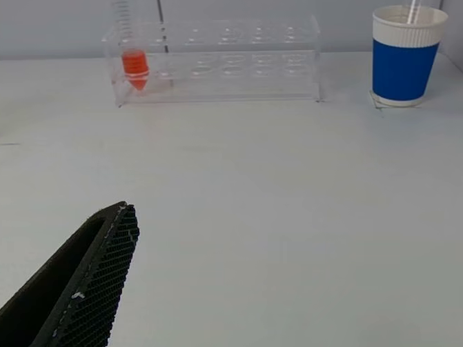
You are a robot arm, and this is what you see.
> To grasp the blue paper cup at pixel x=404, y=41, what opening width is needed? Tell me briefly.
Somewhere near 6.4 cm.
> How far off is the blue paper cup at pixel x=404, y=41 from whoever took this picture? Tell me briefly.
The depth is 45.0 cm.
